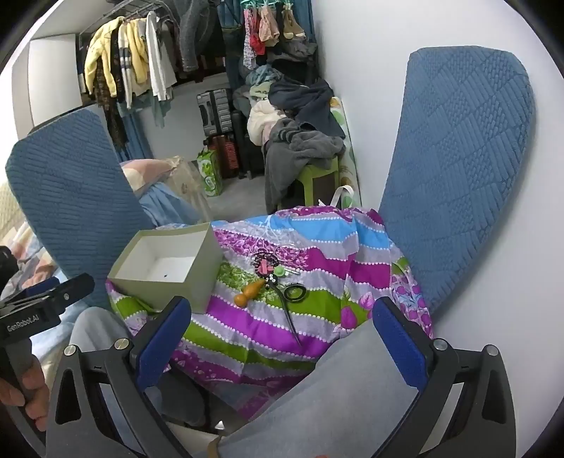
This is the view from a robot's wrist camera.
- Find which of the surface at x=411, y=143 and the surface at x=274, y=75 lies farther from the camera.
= surface at x=274, y=75
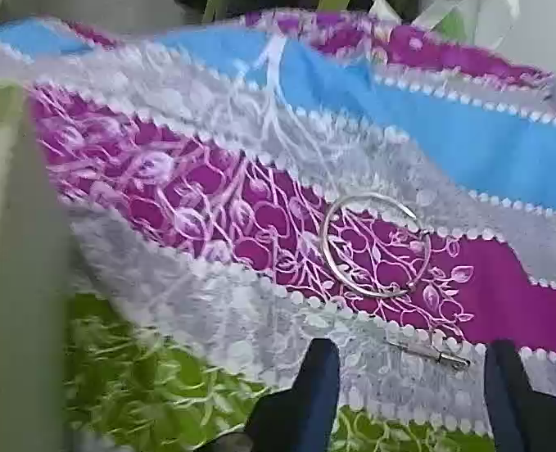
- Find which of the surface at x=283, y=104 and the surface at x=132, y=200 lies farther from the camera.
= surface at x=283, y=104
